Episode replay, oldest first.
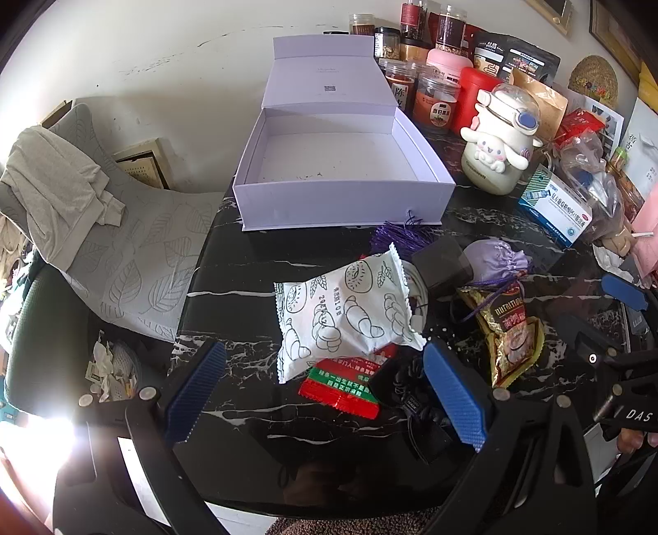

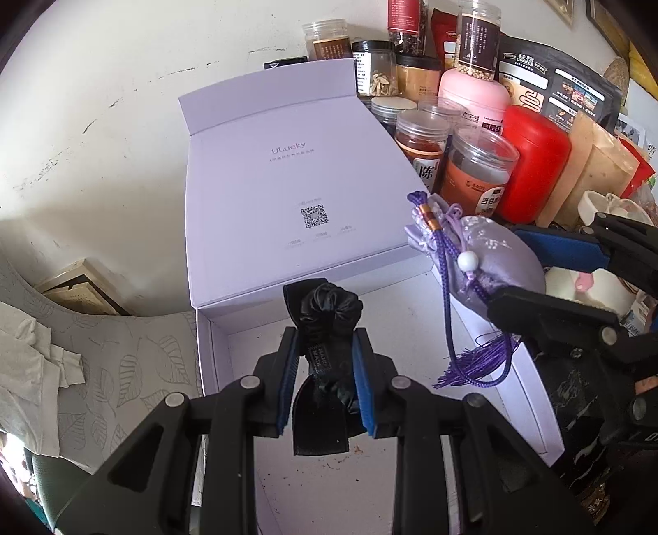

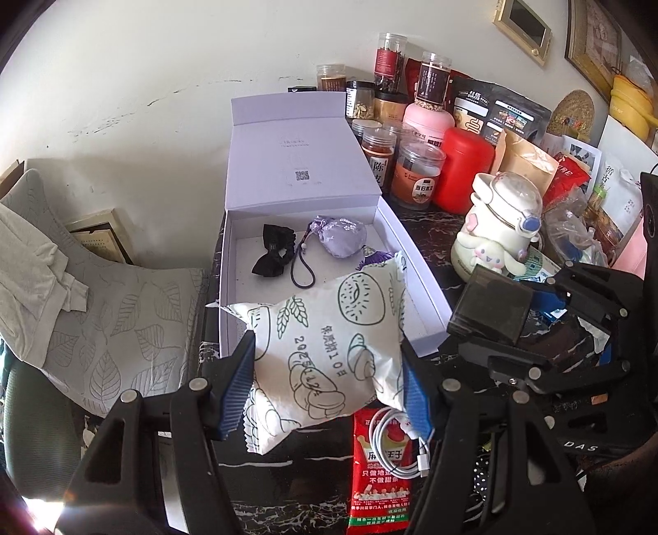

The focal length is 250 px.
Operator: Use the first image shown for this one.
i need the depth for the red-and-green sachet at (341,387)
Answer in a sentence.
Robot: In camera coordinates, the red-and-green sachet at (341,387) has a depth of 170 millimetres.
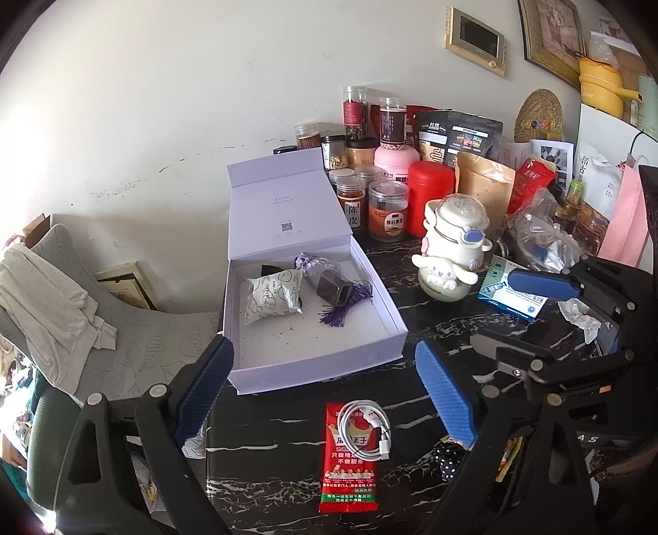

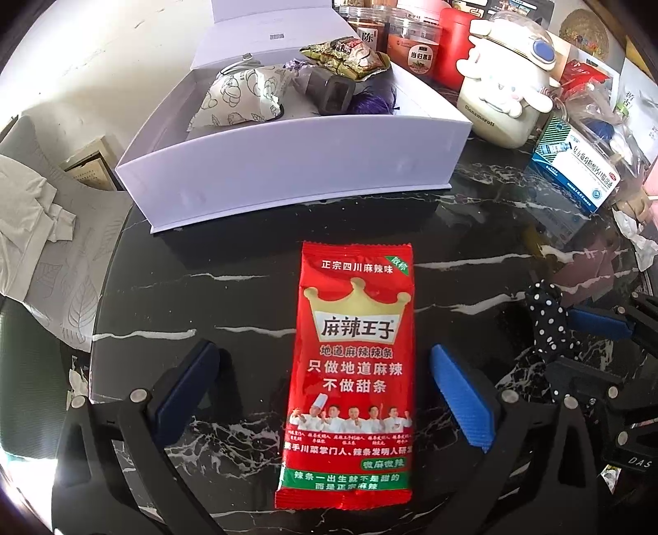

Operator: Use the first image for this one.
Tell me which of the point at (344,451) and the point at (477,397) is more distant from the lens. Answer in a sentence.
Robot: Of the point at (344,451) and the point at (477,397), the one with the larger depth is the point at (344,451).
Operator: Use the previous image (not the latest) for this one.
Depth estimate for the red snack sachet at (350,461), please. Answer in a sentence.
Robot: From where the picture was taken, the red snack sachet at (350,461) is about 207 millimetres away.
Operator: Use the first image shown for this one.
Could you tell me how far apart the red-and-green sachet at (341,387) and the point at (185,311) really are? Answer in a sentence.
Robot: The segment joining the red-and-green sachet at (341,387) and the point at (185,311) has a length of 157 millimetres.
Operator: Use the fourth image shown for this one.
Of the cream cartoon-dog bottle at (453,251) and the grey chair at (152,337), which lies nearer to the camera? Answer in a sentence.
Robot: In the comparison between the cream cartoon-dog bottle at (453,251) and the grey chair at (152,337), the closer to the camera is the cream cartoon-dog bottle.
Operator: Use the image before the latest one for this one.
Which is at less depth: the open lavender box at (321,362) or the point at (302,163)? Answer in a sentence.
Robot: From the camera's viewpoint, the closer of the open lavender box at (321,362) and the point at (302,163) is the open lavender box at (321,362).
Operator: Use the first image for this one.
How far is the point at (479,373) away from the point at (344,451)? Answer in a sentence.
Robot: The 3D distance between the point at (479,373) and the point at (344,451) comes to 132 millimetres.
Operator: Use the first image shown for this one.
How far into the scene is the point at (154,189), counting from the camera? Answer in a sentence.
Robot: The range from the camera to the point at (154,189) is 715 millimetres.
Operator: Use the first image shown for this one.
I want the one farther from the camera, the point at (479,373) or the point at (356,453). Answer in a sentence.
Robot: From the camera's viewpoint, the farther of the point at (479,373) and the point at (356,453) is the point at (479,373).
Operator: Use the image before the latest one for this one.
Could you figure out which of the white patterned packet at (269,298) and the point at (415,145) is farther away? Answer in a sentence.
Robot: For the white patterned packet at (269,298) versus the point at (415,145), the deeper object is the point at (415,145).
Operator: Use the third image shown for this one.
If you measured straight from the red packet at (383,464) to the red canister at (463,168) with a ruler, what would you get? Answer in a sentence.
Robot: The red packet at (383,464) and the red canister at (463,168) are 449 millimetres apart.
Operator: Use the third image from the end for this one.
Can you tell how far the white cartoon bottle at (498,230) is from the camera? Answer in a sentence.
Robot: Along the camera's viewing axis, the white cartoon bottle at (498,230) is 251 millimetres out.
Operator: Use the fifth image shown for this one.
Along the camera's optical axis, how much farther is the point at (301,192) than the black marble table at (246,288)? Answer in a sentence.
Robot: From the viewpoint, the point at (301,192) is farther than the black marble table at (246,288) by approximately 24 millimetres.
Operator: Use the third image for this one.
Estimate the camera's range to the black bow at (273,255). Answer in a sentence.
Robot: Looking through the camera, the black bow at (273,255) is about 322 millimetres away.
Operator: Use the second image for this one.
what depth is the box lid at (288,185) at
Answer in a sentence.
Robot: The depth at the box lid at (288,185) is 217 millimetres.
